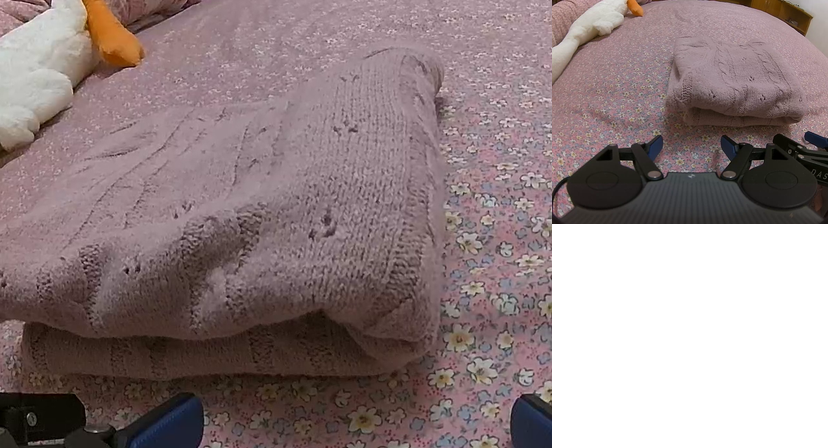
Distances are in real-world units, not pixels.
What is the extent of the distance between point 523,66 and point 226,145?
27.8 cm

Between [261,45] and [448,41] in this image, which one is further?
[261,45]

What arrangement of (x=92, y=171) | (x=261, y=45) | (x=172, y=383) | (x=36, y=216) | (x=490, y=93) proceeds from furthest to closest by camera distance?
(x=261, y=45)
(x=490, y=93)
(x=92, y=171)
(x=36, y=216)
(x=172, y=383)

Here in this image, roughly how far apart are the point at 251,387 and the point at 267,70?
43.3 centimetres

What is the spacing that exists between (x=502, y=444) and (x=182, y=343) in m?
0.127

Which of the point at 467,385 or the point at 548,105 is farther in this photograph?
the point at 548,105

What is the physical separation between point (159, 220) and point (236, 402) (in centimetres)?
8.3

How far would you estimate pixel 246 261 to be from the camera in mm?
165

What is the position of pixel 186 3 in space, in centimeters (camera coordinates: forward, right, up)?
(162.8, -35.1, 80.8)

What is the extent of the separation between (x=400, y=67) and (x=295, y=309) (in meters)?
0.186

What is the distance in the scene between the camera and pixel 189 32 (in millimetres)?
1007

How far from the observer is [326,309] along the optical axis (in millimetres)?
147

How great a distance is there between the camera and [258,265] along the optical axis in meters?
0.161

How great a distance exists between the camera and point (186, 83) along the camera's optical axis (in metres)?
0.621

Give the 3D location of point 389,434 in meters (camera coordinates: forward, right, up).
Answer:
(0.151, 0.038, -0.072)

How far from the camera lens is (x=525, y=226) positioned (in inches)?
8.26

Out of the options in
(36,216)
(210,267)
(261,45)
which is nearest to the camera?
(210,267)

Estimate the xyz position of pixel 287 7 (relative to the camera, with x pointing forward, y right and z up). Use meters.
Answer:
(0.879, 0.009, 0.425)

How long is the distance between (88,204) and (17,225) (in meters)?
0.041

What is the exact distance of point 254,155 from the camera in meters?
0.230

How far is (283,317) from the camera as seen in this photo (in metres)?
0.153

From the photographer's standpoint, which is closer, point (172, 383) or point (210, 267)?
point (210, 267)

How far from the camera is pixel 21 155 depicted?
2.236 feet
